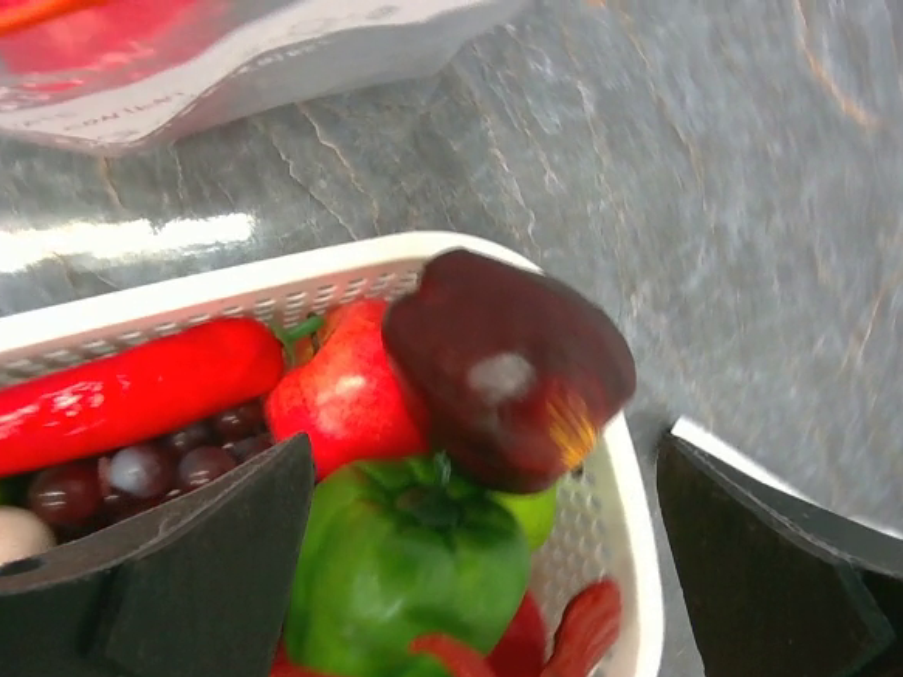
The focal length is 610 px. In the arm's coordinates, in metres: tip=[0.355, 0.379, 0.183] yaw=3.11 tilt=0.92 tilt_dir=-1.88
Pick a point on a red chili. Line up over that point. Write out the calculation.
Red chili: at (124, 398)
Spot straight below the gripper: (431, 438)
Gap right in the picture ≈ -0.094 m
Gap up in the picture ≈ 0.014 m
Picture right, in the arm's axes = (cos(yaw), sin(yaw)) = (cos(3.11), sin(3.11)) = (-1.000, 0.032)
Picture up, in the arm's axes = (-sin(yaw), cos(yaw)) = (-0.032, -1.000)
Move = gap right × picture right + gap up × picture up = -0.094 × (-1.000, 0.032) + 0.014 × (-0.032, -1.000) = (0.094, -0.017) m
New position = tip + move = (0.355, 0.379) + (0.094, -0.017) = (0.449, 0.362) m
Distance to move = √(0.094² + (-0.017)²) = 0.096 m
Lined up to begin with (within 0.02 m)? 0.096 ≥ 0.02, so no
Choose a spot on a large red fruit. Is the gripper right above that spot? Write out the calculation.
Large red fruit: at (341, 398)
Spot straight below the gripper: (431, 438)
Gap right in the picture ≈ -0.024 m
Gap up in the picture ≈ 0.012 m
Picture right, in the arm's axes = (cos(yaw), sin(yaw)) = (cos(3.11), sin(3.11)) = (-1.000, 0.032)
Picture up, in the arm's axes = (-sin(yaw), cos(yaw)) = (-0.032, -1.000)
Move = gap right × picture right + gap up × picture up = -0.024 × (-1.000, 0.032) + 0.012 × (-0.032, -1.000) = (0.024, -0.013) m
New position = tip + move = (0.355, 0.379) + (0.024, -0.013) = (0.379, 0.366) m
Distance to move = √(0.024² + (-0.013)²) = 0.027 m
Lined up (within 0.02 m)? 0.027 ≥ 0.02, so no
